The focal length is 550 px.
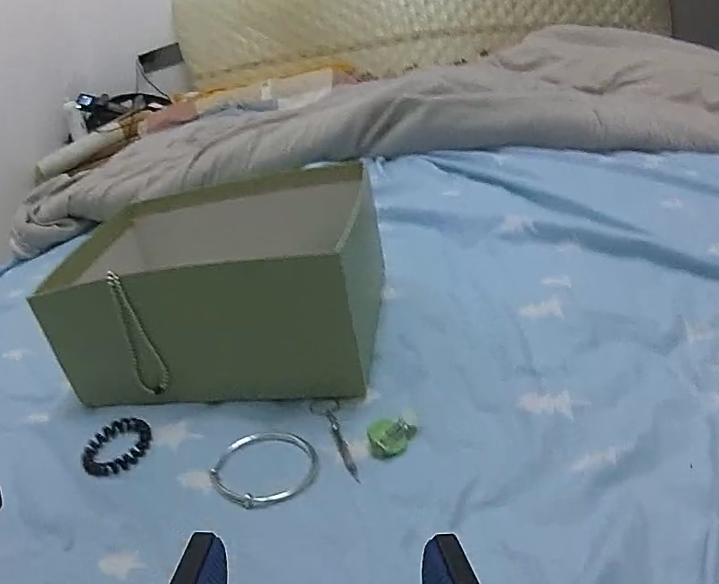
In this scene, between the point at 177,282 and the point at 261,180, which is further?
the point at 261,180

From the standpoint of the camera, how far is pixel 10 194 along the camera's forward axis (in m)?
1.447

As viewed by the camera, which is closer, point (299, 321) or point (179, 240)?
point (299, 321)

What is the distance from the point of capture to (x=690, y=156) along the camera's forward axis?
2.411 ft

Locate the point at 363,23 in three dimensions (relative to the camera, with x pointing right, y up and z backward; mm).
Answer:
(31, 947, -1762)

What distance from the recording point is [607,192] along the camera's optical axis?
62.0 centimetres

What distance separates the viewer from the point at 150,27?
1848 millimetres

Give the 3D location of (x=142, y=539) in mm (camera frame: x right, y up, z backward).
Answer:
(-124, -138, -272)

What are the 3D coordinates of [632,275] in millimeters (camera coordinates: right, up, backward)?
(241, 24, -445)

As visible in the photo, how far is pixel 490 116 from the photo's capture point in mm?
806

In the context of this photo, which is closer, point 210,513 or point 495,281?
point 210,513

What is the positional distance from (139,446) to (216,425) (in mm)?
56

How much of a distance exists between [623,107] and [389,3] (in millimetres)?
1190

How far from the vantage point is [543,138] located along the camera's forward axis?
0.798 metres

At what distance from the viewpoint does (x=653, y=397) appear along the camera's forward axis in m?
0.313

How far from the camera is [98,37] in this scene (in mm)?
1847

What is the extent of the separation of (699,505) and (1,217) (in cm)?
174.2

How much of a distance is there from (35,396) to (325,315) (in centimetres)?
30.8

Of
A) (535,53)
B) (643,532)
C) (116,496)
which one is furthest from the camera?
(535,53)

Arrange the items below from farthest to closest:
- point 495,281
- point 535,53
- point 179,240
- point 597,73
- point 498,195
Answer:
point 535,53 > point 597,73 > point 498,195 > point 179,240 > point 495,281

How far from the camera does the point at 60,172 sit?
5.311 ft

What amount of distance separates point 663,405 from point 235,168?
73.0cm

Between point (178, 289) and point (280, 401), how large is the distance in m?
0.105
